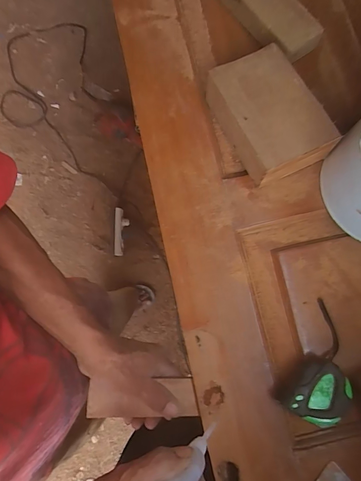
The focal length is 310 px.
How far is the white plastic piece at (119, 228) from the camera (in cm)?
126.8
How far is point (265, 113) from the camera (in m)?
0.390
